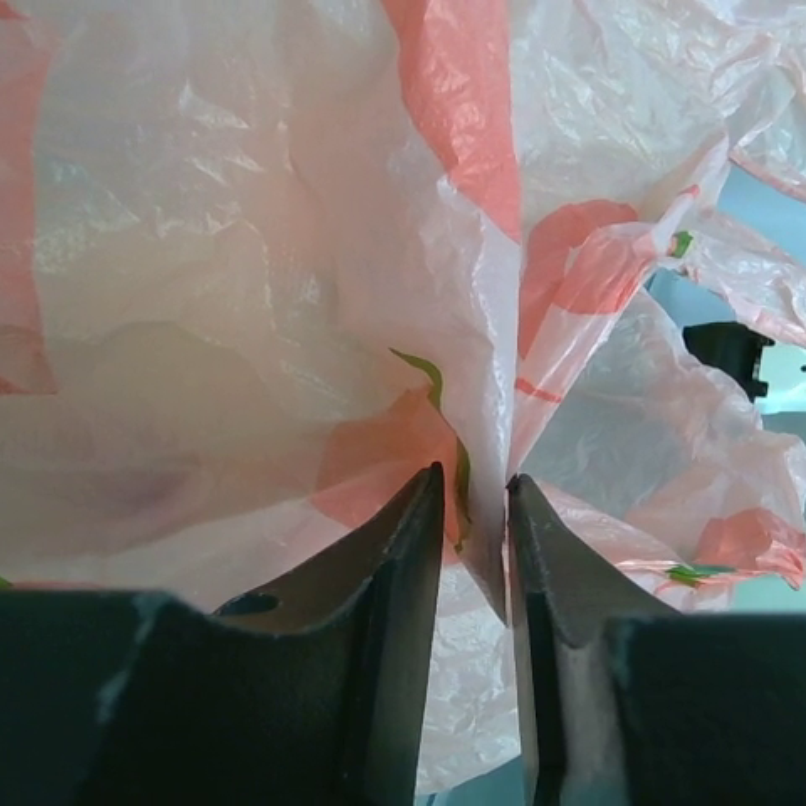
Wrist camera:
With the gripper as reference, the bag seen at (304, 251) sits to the left.
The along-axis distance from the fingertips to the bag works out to 58 mm.
